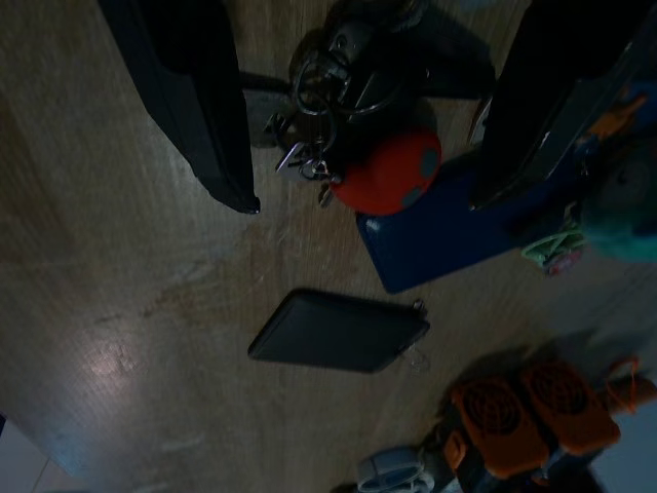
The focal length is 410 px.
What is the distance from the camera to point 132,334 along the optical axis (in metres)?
0.217

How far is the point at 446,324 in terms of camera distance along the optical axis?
29.0 cm

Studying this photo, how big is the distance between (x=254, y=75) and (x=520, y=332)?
0.293 meters

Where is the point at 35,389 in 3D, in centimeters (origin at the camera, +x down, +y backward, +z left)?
(7.8, -23.0, 16.8)

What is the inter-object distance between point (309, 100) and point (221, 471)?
38.8 centimetres

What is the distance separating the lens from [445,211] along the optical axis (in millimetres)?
197

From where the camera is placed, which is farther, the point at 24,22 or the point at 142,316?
the point at 142,316

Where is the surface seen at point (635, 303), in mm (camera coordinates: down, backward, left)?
(43, -346, -263)

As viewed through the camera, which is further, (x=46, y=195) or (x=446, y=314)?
(x=446, y=314)

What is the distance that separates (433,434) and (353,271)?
0.332 metres

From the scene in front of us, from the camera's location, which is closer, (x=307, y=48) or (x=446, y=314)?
(x=307, y=48)

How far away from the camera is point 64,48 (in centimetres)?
11.8

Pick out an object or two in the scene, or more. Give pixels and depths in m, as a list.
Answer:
- red ball [389,174]: 0.157 m

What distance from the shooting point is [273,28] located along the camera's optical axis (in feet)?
0.417

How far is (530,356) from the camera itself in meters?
0.372

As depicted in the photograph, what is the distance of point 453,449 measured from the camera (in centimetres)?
37.3

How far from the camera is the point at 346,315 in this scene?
0.797ft

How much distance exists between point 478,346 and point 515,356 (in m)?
0.059
